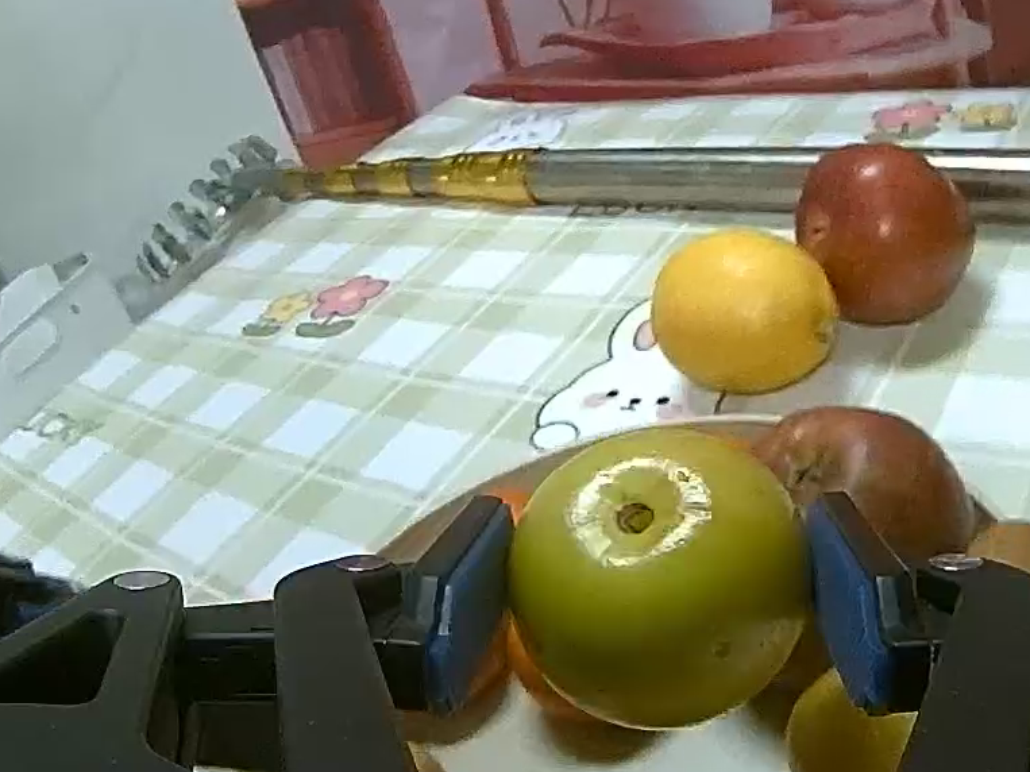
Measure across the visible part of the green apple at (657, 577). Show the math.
Actual span: about 4.2 cm
Endpoints: (635, 431), (680, 728)
Span in pixels = sqrt((680 - 635)^2 + (728 - 431)^2) = 300 px
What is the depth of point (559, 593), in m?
0.126
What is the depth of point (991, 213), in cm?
38.4
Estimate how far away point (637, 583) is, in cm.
12.4
